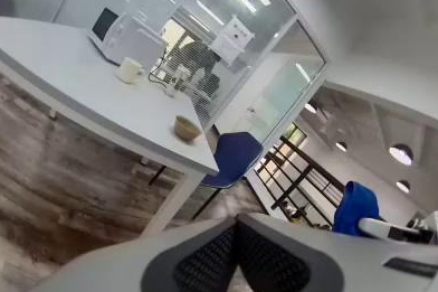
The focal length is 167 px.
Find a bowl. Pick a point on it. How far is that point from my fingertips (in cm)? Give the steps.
Where the fingertips would meet: pixel (241, 210), depth ≈ 11.0 cm
Bowl: pixel (186, 129), depth ≈ 55.8 cm
Forward = object depth − fingertip depth = 55.8 − 11.0 = 44.8 cm
Right of the fingertips ≈ -15.8 cm
Down from the fingertips ≈ -6.6 cm
Total distance = √(forward² + right² + down²) = √(44.8² + (-15.8)² + (-6.6)²) = 48.0 cm
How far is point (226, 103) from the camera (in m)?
2.067
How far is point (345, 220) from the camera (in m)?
0.216
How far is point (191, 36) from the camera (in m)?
1.588
